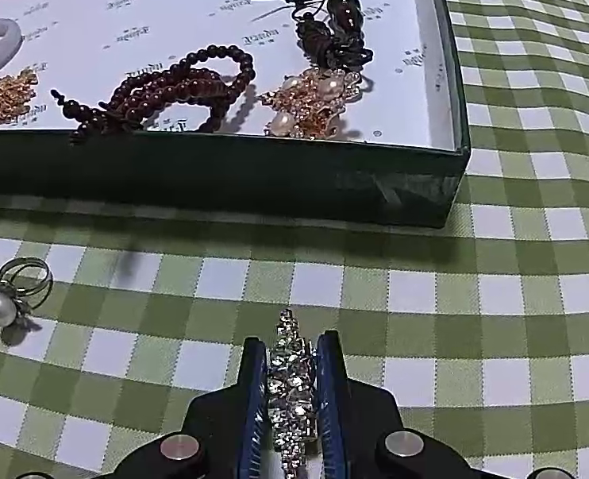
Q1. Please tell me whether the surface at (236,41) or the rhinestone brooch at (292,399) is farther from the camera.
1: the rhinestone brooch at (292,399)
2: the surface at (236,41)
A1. 2

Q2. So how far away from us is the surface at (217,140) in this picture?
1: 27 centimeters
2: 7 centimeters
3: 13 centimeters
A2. 3

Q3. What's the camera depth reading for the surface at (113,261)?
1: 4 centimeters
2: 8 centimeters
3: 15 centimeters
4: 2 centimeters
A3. 3

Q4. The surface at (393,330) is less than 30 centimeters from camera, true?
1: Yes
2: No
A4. 1

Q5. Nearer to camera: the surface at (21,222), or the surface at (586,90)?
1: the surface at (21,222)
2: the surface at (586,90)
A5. 1

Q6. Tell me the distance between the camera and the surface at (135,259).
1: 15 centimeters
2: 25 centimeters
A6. 1

